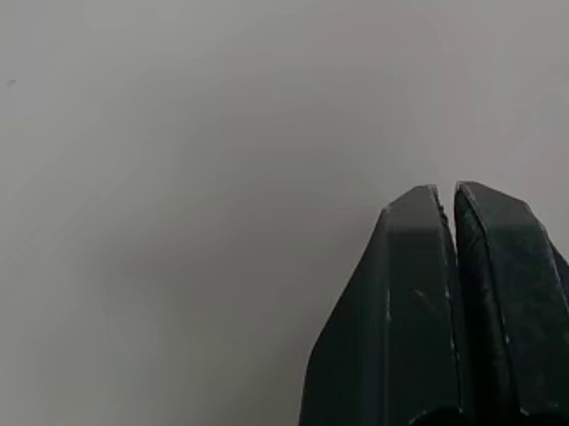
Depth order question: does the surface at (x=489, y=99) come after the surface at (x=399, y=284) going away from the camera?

yes

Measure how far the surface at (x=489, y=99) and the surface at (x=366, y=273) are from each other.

6.6 cm

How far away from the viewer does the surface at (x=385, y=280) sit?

7.3 cm

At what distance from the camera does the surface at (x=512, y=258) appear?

7.3 cm

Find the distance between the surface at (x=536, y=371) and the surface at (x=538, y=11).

8.6 cm

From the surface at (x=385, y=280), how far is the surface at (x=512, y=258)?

1.4 cm

